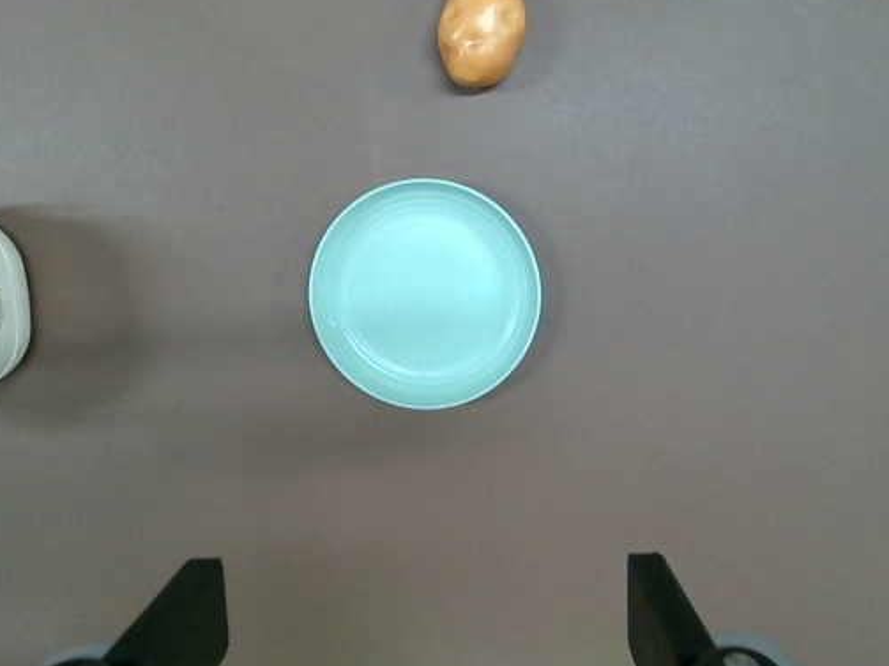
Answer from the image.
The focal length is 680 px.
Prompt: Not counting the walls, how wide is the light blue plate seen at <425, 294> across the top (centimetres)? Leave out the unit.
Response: 18.2

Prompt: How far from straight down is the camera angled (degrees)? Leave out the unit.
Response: 12

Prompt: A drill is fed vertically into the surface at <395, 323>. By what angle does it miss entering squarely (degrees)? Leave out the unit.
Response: 1

